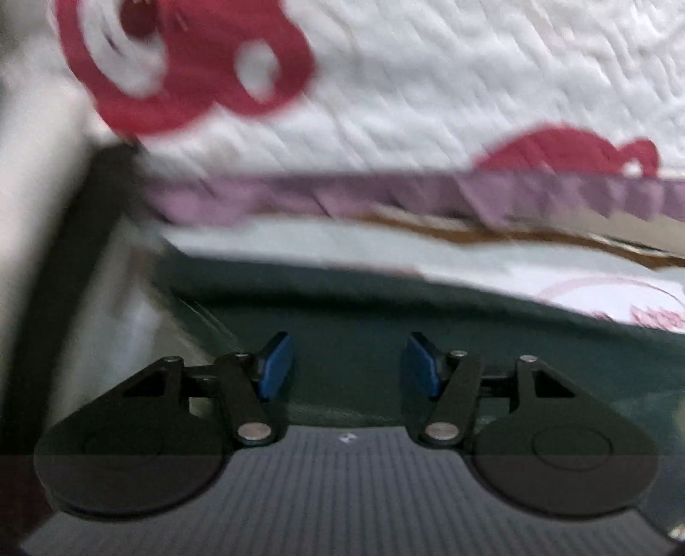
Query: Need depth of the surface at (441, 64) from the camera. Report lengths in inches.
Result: 6.1
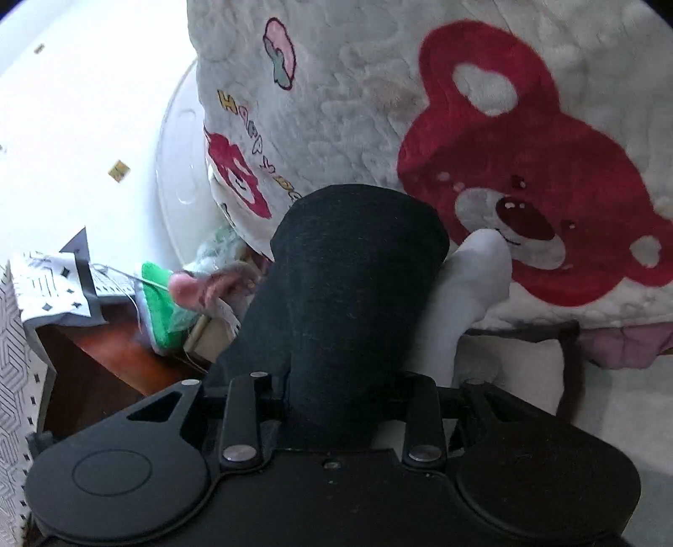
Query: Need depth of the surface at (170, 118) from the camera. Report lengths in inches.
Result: 37.4
